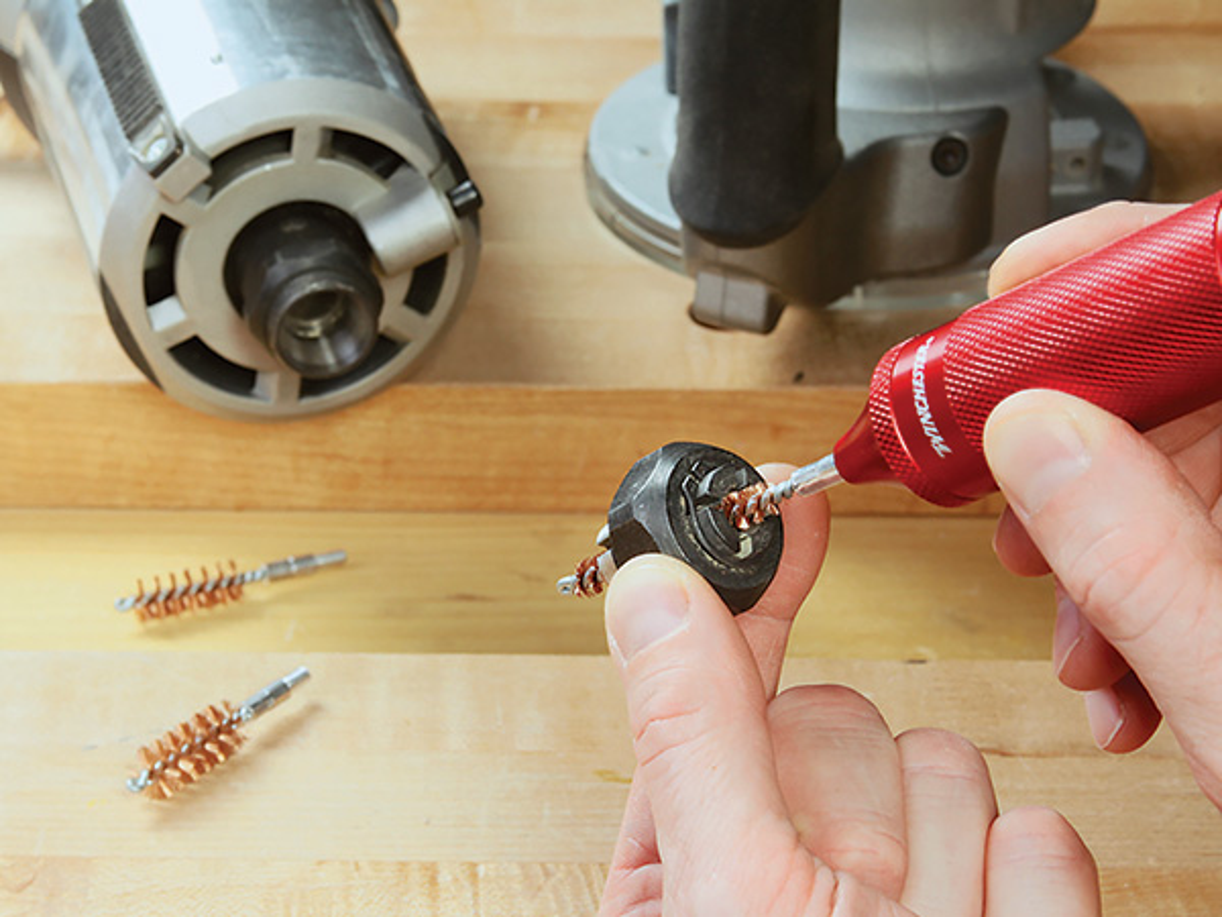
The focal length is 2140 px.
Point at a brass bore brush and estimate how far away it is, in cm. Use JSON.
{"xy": [216, 585], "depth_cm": 49.1}
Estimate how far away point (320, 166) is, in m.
0.469
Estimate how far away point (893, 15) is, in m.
0.502
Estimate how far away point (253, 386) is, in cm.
50.1
